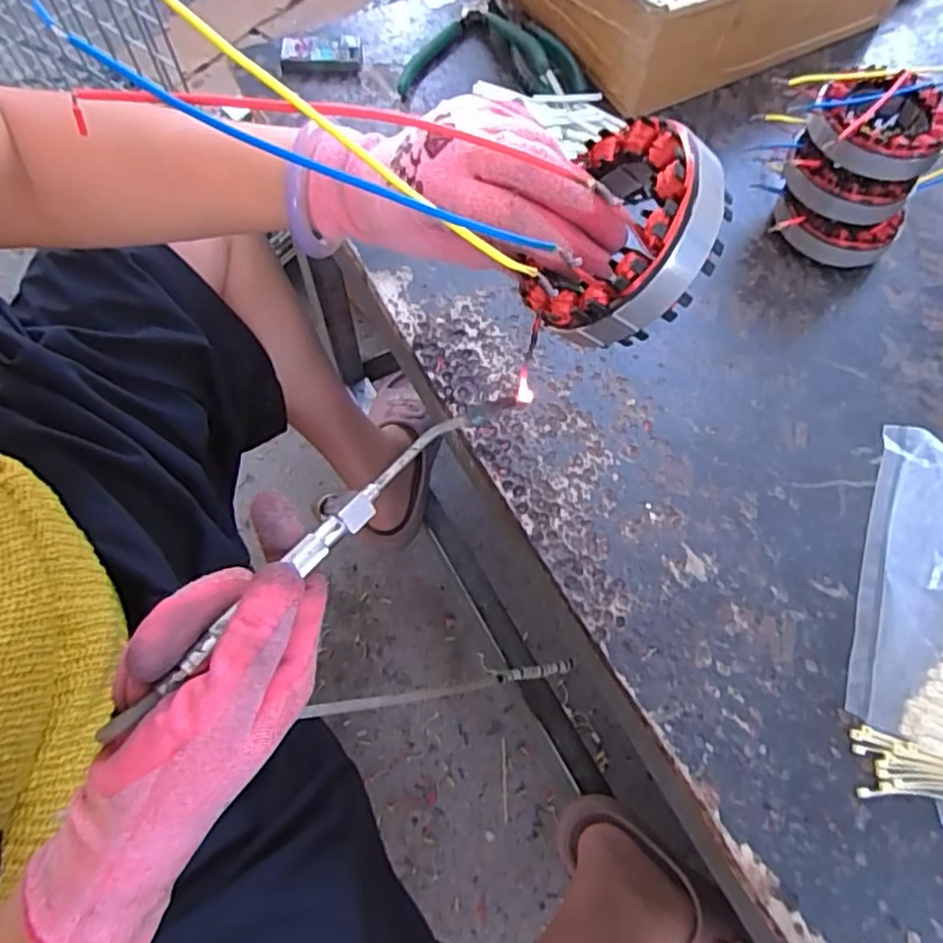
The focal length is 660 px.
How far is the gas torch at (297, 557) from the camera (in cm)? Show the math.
Edges: (96, 734), (504, 399)
True size ≈ 21.9 cm
Size in pixels = √((504 - 96)² + (734 - 399)²) = 528 px
Depth = focal length · true size / size in pixels = 660 · 21.9 / 528 = 27.4 cm
